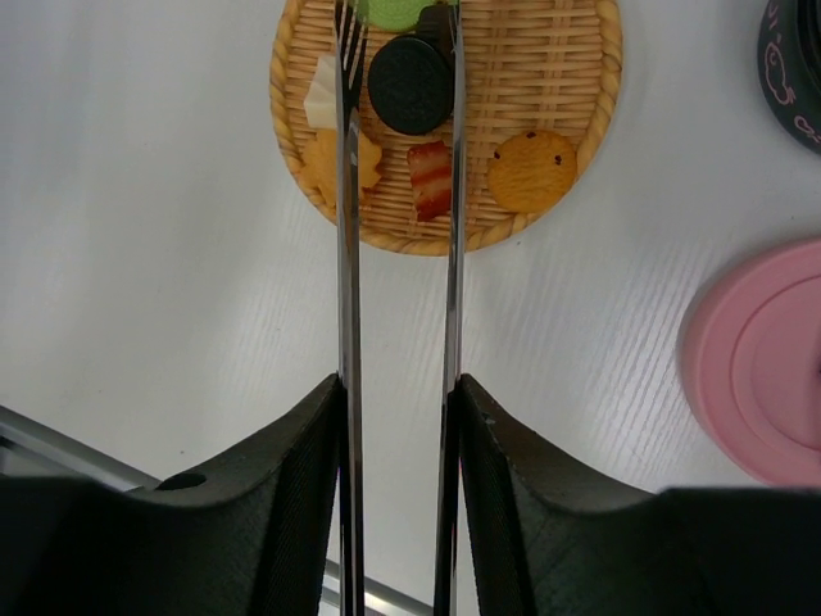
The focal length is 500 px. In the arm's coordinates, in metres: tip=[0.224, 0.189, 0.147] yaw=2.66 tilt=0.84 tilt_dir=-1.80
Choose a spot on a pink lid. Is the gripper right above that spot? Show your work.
Pink lid: pixel (751, 353)
Going straight down, the gripper lands at: (465, 333)
Gap right in the image: about 0.135 m
Gap up in the image: about -0.003 m
Image right, in the arm's axes = (cos(yaw), sin(yaw)) = (cos(2.66), sin(2.66)) = (-0.886, 0.463)
Image up, in the arm's axes = (-sin(yaw), cos(yaw)) = (-0.463, -0.886)
Move = gap right * image right + gap up * image up = 0.135 * (-0.886, 0.463) + (-0.003) * (-0.463, -0.886) = (-0.118, 0.065) m
Target = tip + move = (0.224, 0.189) + (-0.118, 0.065) = (0.106, 0.254) m
Distance to move = sqrt((-0.118)^2 + 0.065^2) = 0.135 m
Lined up (within 0.02 m)? 0.135 >= 0.02, so no
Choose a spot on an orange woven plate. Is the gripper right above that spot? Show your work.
Orange woven plate: pixel (543, 57)
Going straight down, the gripper lands at: (465, 333)
Gap right in the image: about 0.040 m
Gap up in the image: about 0.138 m
Image right, in the arm's axes = (cos(yaw), sin(yaw)) = (cos(2.66), sin(2.66)) = (-0.886, 0.463)
Image up, in the arm's axes = (-sin(yaw), cos(yaw)) = (-0.463, -0.886)
Move = gap right * image right + gap up * image up = 0.040 * (-0.886, 0.463) + 0.138 * (-0.463, -0.886) = (-0.099, -0.104) m
Target = tip + move = (0.224, 0.189) + (-0.099, -0.104) = (0.125, 0.085) m
Distance to move = sqrt((-0.099)^2 + (-0.104)^2) = 0.144 m
Lined up (within 0.02 m)? 0.144 >= 0.02, so no
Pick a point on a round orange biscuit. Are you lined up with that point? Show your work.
Round orange biscuit: pixel (531, 170)
Going straight down, the gripper lands at: (465, 333)
Gap right in the image: about 0.035 m
Gap up in the image: about 0.082 m
Image right, in the arm's axes = (cos(yaw), sin(yaw)) = (cos(2.66), sin(2.66)) = (-0.886, 0.463)
Image up, in the arm's axes = (-sin(yaw), cos(yaw)) = (-0.463, -0.886)
Move = gap right * image right + gap up * image up = 0.035 * (-0.886, 0.463) + 0.082 * (-0.463, -0.886) = (-0.069, -0.056) m
Target = tip + move = (0.224, 0.189) + (-0.069, -0.056) = (0.155, 0.133) m
Distance to move = sqrt((-0.069)^2 + (-0.056)^2) = 0.089 m
Lined up (within 0.02 m)? 0.089 >= 0.02, so no
